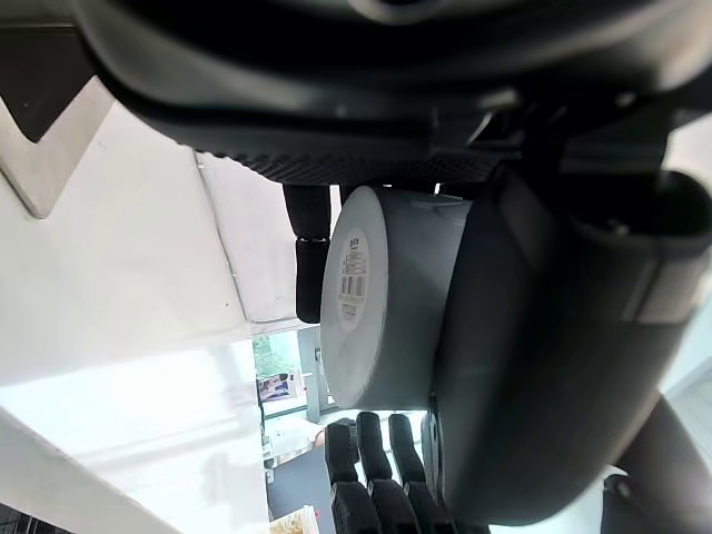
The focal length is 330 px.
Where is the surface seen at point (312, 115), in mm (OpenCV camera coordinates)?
(-8, -24, 47)

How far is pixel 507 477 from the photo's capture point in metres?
0.059

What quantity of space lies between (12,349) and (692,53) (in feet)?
0.658

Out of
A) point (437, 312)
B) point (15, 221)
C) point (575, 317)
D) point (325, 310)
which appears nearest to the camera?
point (575, 317)

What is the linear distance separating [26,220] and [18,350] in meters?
0.061

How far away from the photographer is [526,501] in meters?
0.061

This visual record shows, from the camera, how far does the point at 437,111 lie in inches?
1.81

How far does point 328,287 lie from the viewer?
0.108 metres

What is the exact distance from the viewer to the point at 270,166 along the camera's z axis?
0.070 m

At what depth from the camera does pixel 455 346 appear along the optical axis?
0.062 m

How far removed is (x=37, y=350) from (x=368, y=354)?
0.154m

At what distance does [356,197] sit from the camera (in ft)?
0.296

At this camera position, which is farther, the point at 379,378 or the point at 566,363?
the point at 379,378

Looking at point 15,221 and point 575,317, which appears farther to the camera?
point 15,221

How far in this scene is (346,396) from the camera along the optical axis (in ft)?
0.276

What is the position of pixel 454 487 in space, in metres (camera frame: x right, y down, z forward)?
(0.016, 0.040, 0.065)

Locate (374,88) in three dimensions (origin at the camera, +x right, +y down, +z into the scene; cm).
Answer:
(0.0, -2.5, 4.3)

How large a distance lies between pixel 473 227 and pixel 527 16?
2.9 cm

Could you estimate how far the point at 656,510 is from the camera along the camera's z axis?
20.1 centimetres

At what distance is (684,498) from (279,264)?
79.1 centimetres

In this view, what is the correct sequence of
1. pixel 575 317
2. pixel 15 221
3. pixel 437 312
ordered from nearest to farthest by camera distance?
pixel 575 317, pixel 437 312, pixel 15 221

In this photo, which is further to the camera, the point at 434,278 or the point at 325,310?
the point at 325,310

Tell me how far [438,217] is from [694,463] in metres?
0.257
